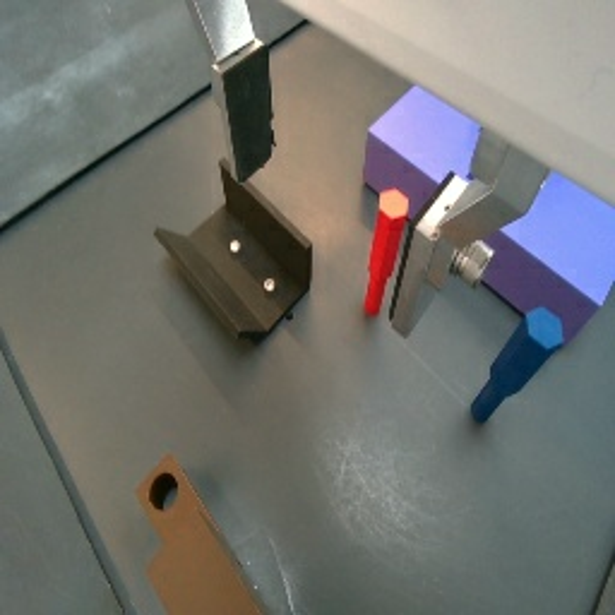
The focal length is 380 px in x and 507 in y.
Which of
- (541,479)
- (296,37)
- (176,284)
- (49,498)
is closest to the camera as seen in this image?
(49,498)

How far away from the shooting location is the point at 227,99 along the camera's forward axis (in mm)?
137

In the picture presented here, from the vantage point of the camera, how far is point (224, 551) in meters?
0.182

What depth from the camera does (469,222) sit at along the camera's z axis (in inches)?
3.96

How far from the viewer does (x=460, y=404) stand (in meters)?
0.310

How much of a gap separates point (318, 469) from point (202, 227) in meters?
0.215

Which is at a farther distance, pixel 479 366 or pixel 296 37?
pixel 296 37

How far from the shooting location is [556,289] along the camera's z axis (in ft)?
1.001

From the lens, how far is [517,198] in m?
0.089

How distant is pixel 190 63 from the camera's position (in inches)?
18.75

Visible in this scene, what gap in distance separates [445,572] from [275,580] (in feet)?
0.389

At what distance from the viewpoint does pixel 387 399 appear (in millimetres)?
313

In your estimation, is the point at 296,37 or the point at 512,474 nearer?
the point at 512,474

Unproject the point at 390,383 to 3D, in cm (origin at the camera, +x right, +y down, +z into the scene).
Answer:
(7.6, 4.9, 31.9)

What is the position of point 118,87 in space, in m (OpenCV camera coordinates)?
(-0.214, -0.194, 0.438)

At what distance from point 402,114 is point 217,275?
0.740 feet

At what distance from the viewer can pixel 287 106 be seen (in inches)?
18.81

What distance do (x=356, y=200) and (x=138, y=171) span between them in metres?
0.251

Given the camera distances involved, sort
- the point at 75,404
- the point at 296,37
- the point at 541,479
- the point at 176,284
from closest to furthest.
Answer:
the point at 541,479 → the point at 75,404 → the point at 176,284 → the point at 296,37

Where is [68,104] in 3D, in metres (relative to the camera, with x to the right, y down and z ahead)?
(-0.259, -0.170, 0.415)

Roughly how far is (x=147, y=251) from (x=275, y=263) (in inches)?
5.20

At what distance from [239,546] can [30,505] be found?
0.144 meters

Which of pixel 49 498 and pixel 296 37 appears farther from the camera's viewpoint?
pixel 296 37
